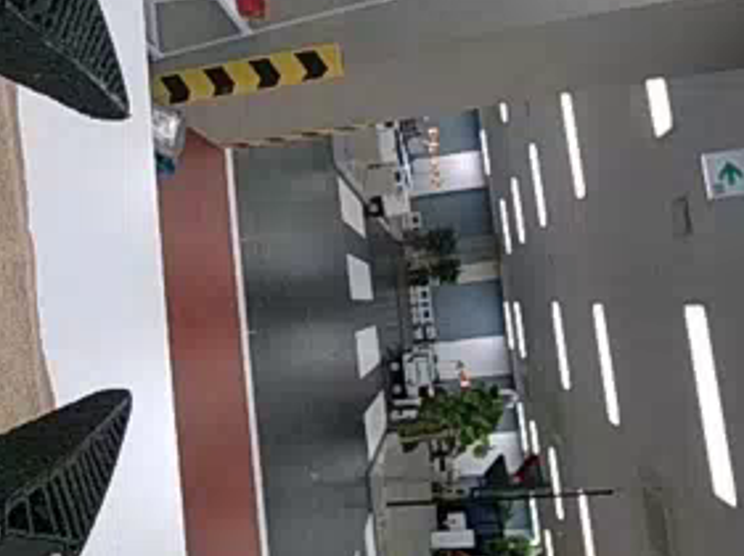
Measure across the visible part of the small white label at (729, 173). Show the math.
Actual span ≈ 20.8 cm
Endpoints: (727, 153), (733, 195)
Apparent span = √((733 - 727)² + (195 - 153)²) = 42 px
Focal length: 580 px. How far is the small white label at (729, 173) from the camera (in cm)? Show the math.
Depth = focal length · actual span / apparent span = 580 · 20.8 / 42 = 287.2 cm
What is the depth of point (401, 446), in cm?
875.7
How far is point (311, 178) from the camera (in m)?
5.506
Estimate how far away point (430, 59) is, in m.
2.240
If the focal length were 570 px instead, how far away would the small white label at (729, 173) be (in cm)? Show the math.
Depth = focal length · actual span / apparent span = 570 · 20.8 / 42 = 282.3 cm
